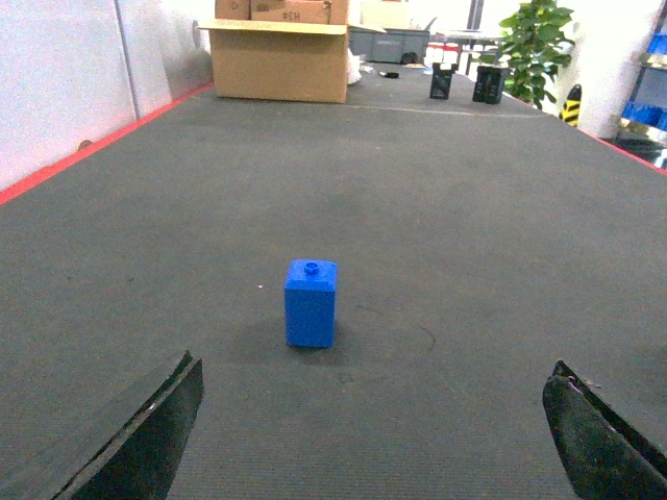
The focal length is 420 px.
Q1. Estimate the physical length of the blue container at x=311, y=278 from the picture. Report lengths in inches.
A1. Around 3.2 in.

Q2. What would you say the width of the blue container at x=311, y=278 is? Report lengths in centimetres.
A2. Around 4.4 cm.

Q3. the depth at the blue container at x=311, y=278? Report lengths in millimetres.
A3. Around 370 mm.

